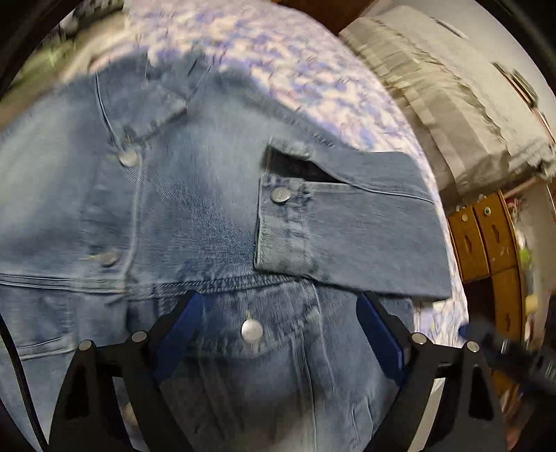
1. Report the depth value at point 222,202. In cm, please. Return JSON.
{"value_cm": 15.5}
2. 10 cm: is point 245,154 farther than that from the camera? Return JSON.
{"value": true}
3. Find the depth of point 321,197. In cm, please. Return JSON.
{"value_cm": 19.2}
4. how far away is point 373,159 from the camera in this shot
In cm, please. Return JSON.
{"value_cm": 23.3}
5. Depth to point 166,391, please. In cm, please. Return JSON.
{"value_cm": 9.2}
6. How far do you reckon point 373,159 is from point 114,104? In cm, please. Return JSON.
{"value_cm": 29.5}
